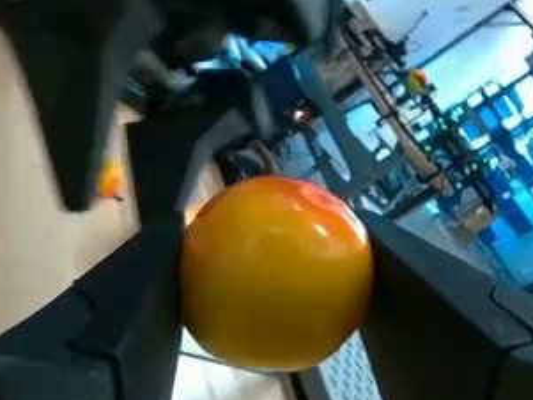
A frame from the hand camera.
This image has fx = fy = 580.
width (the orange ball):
3 centimetres
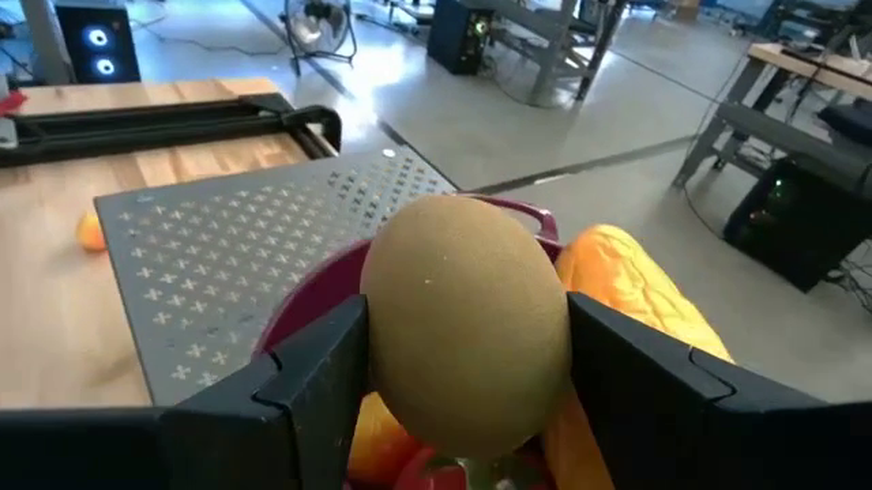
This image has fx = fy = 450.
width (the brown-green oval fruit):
4 centimetres
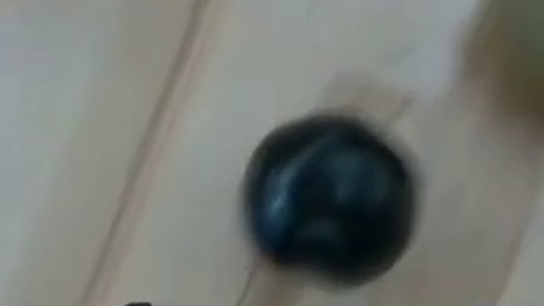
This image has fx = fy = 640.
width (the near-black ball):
5 centimetres
